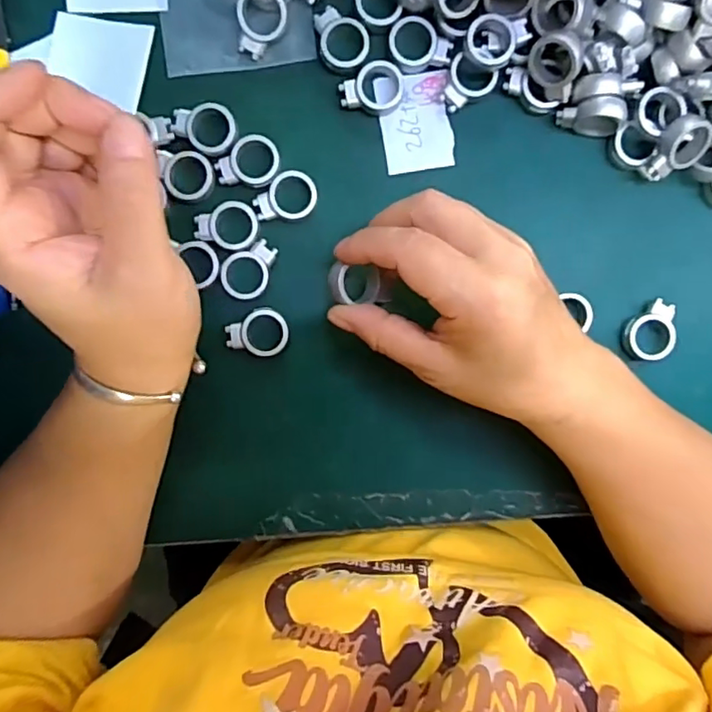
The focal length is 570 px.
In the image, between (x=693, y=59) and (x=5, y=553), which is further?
(x=693, y=59)

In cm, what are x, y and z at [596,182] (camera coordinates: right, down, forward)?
(13.6, -9.8, 32.3)

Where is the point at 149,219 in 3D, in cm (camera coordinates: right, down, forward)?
(-7.2, -4.8, 20.0)

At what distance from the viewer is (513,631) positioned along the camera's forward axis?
245 mm

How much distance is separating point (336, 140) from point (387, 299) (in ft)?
0.32

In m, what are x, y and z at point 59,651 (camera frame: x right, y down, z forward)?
(-0.135, 0.134, 0.260)

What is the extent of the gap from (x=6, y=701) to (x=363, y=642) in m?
0.14

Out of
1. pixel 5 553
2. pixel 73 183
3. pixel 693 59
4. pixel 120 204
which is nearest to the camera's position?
pixel 120 204

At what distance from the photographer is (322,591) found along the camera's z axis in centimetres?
25.8

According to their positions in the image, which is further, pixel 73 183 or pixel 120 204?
pixel 73 183

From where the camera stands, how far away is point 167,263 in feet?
0.68

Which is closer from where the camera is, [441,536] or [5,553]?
[5,553]

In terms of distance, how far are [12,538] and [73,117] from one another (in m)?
0.18

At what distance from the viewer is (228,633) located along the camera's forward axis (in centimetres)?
23.0

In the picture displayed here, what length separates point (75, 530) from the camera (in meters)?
0.26

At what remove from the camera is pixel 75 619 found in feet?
0.90

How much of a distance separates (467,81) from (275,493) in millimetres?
249

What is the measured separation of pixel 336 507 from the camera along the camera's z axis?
0.33 metres

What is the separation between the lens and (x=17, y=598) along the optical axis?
0.852 ft

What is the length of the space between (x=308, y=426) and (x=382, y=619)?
112 mm

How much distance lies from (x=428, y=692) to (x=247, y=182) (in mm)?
254

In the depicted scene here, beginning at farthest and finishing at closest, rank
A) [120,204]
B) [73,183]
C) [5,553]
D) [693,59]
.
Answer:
[693,59]
[5,553]
[73,183]
[120,204]

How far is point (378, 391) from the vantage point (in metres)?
0.33
